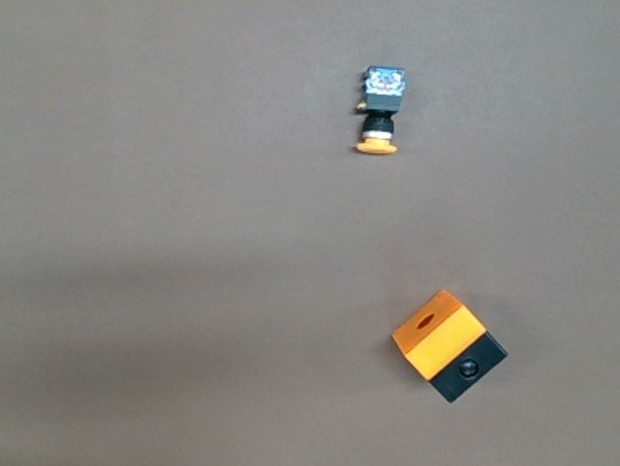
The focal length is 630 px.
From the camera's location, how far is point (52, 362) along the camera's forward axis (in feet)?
2.124

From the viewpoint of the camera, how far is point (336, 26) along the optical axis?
2.033 ft

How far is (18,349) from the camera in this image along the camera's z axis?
0.644 m

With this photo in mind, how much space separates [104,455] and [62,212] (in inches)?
10.58

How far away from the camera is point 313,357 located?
2.161 ft

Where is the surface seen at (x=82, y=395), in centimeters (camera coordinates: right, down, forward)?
(-24.6, 17.5, 65.3)

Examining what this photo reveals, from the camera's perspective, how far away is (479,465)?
2.233 feet

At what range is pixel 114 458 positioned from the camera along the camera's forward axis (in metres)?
0.663

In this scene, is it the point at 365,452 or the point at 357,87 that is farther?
the point at 365,452

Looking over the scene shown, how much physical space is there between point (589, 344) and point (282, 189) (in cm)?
35.6

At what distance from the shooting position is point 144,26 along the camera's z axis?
611 mm

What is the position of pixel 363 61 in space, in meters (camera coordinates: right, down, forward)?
(0.051, -0.165, 0.625)

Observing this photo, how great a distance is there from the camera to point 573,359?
2.197 feet

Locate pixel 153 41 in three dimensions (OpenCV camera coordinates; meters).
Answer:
(-0.153, -0.186, 0.613)

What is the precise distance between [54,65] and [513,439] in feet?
2.004

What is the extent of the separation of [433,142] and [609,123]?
0.560 feet

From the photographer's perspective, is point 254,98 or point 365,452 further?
point 365,452

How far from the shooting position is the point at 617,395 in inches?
26.63

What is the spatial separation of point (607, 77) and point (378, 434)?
1.389ft

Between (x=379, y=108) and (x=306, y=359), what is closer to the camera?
(x=379, y=108)

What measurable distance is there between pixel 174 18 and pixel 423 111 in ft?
0.847
